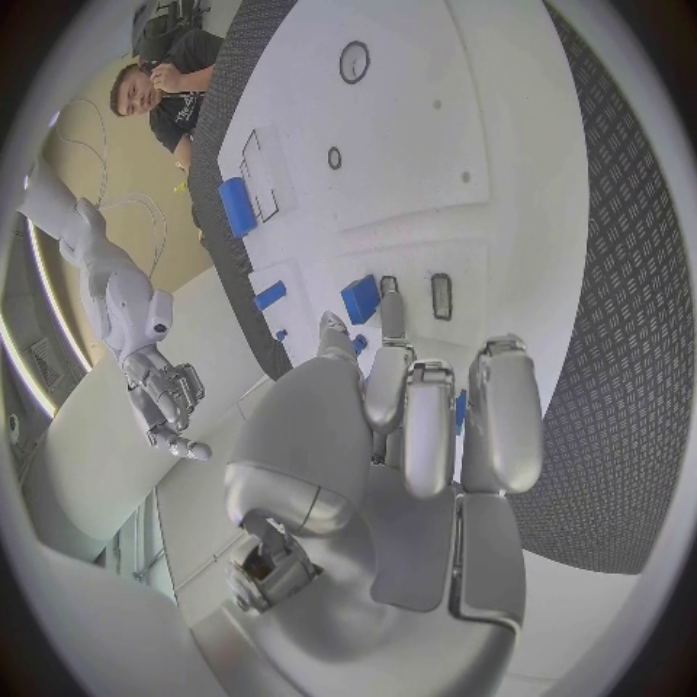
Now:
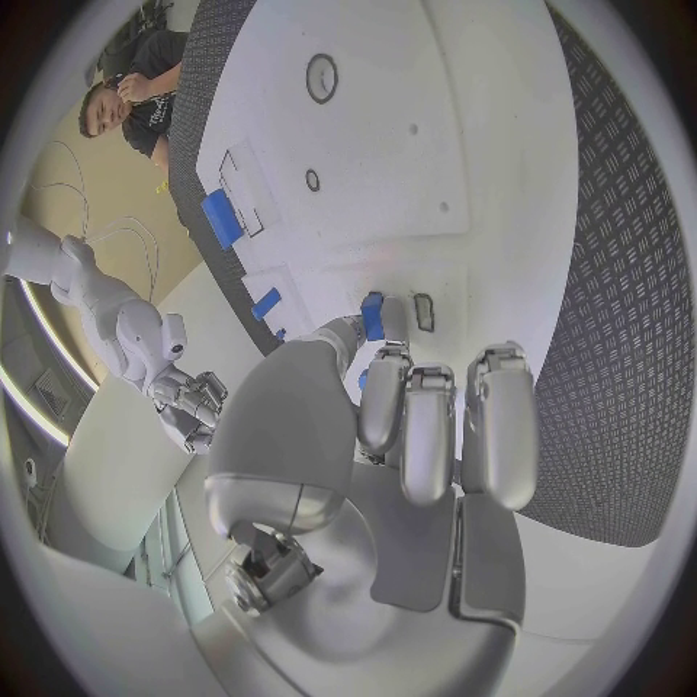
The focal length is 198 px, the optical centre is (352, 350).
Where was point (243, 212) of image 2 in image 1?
[259, 197]
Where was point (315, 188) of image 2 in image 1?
[336, 165]
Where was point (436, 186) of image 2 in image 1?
[457, 157]
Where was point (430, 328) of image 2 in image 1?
[447, 316]
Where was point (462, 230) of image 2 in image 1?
[483, 200]
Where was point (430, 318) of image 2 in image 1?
[447, 303]
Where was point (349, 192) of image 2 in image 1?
[370, 167]
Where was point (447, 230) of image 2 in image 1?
[468, 200]
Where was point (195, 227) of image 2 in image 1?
[208, 221]
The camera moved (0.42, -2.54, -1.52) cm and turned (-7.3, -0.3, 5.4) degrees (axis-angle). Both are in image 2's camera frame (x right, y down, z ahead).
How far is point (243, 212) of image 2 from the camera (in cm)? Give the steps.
Same point in image 1: (259, 197)
Lens distortion: too large to triangulate
Depth: about 16.2 cm
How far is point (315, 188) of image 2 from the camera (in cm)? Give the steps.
Same point in image 1: (336, 165)
Lens distortion: too large to triangulate
Depth: about 11.3 cm
